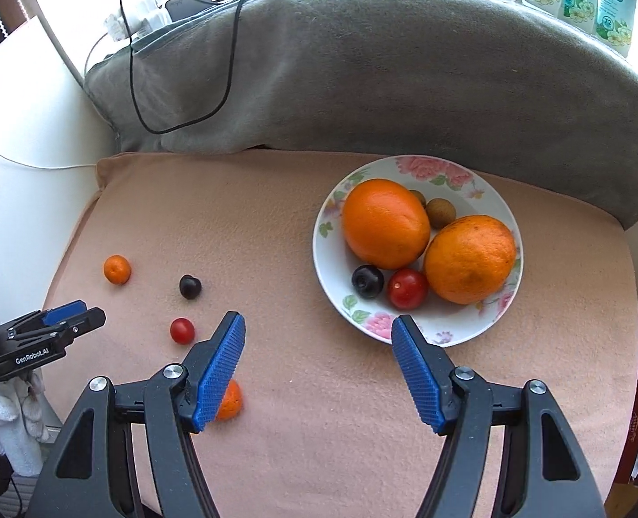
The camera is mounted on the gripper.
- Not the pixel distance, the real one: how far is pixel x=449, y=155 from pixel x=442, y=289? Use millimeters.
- About 150 mm
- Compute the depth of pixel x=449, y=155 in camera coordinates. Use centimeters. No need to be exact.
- About 24 cm
